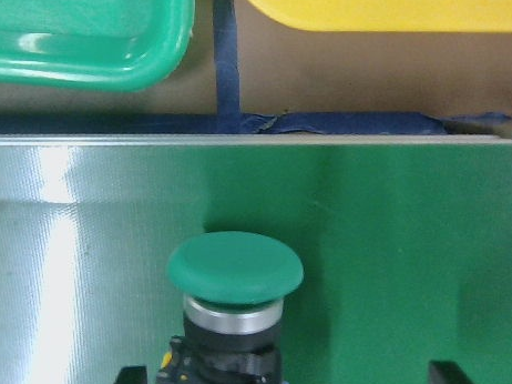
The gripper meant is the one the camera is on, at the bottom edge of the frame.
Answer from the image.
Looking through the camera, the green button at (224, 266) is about 15.0 centimetres away.
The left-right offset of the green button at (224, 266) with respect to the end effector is 1.8 centimetres to the left.
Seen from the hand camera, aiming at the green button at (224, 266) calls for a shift up.
